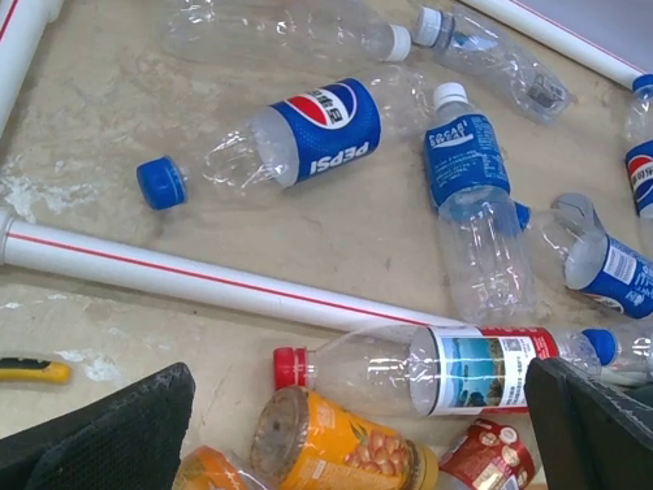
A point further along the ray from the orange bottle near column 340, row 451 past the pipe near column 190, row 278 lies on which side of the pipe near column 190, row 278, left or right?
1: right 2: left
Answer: 2
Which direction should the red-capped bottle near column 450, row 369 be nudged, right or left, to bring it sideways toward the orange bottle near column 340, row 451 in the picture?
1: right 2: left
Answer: 2
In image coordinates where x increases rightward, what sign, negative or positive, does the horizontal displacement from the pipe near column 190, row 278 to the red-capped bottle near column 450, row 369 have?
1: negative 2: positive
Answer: 2
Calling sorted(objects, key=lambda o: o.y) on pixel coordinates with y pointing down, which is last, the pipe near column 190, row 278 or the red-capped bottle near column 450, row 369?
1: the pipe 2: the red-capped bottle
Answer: 2
